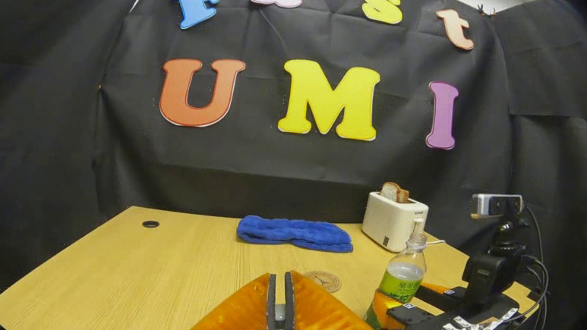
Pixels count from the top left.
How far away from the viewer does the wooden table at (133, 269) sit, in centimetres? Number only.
35.8

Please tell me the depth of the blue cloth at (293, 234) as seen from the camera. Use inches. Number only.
24.7

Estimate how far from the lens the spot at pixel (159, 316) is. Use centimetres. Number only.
25.3

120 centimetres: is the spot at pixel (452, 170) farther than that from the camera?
No

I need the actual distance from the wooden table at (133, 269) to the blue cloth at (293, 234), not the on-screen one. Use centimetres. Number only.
41.5

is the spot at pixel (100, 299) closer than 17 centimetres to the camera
No

